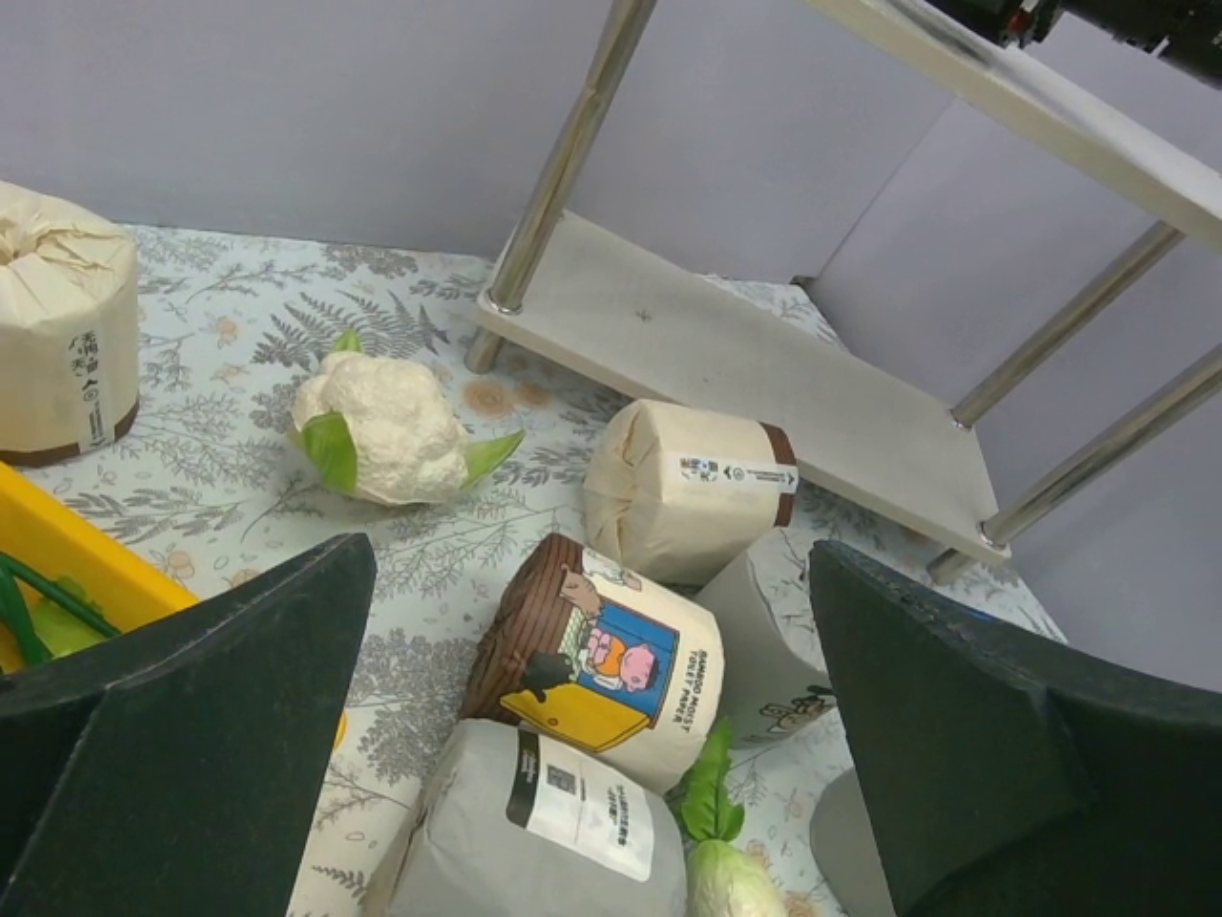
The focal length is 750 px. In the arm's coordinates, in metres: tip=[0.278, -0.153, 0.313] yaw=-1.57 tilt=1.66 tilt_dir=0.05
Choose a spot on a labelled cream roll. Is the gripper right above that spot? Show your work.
Labelled cream roll: at (684, 486)
Going straight down, the gripper lands: below the picture
Offset right in the picture ~ 0.141 m
Offset up in the picture ~ 0.232 m
Picture right, in the arm's axes = (cos(yaw), sin(yaw)) = (cos(-1.57), sin(-1.57)) = (0.001, -1.000)
Picture up, in the arm's axes = (-sin(yaw), cos(yaw)) = (1.000, 0.001)
Move = offset right * picture right + offset up * picture up = 0.141 * (0.001, -1.000) + 0.232 * (1.000, 0.001) = (0.232, -0.141) m
Goal = tip + move = (0.278, -0.153) + (0.232, -0.141) = (0.510, -0.294) m
Length of the move = sqrt(0.232**2 + (-0.141)**2) = 0.271 m
Lined up (within 0.02 m)? 0.271 >= 0.02, so no
